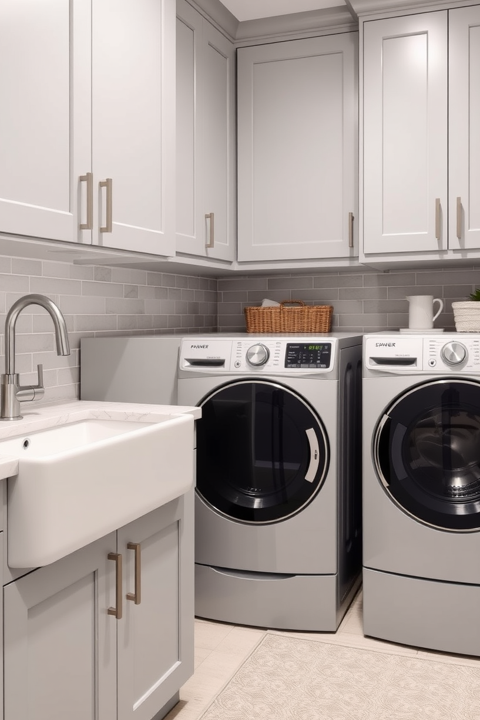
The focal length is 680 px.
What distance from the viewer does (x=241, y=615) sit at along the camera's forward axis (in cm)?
261

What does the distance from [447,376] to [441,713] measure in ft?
3.52

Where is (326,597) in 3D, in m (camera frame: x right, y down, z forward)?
(0.32, 0.88, 2.51)

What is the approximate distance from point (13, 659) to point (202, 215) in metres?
1.92

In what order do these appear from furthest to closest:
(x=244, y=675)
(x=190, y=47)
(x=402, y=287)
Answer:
(x=402, y=287) > (x=190, y=47) > (x=244, y=675)

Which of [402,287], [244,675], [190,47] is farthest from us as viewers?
[402,287]

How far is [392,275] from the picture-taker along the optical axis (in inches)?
129

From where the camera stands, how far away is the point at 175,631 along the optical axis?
1964 millimetres

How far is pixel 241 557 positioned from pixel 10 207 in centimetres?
156

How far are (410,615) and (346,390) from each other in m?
0.86

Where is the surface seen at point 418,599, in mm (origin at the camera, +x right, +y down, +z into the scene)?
(639, 859, 2431)

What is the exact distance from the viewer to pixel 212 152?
2.89m

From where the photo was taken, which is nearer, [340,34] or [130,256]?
[130,256]

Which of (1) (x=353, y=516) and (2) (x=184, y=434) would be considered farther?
(1) (x=353, y=516)

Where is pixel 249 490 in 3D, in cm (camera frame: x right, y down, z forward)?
(4, 49, 258)

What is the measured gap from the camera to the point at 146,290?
2.99 m

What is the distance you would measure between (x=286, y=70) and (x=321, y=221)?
679 millimetres

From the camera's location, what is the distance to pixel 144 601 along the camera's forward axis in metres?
1.79

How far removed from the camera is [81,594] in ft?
5.05

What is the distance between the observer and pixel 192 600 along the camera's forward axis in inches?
81.4

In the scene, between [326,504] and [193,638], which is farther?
[326,504]

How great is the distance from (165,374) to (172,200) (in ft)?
2.11

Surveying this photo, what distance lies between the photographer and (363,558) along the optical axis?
251 cm
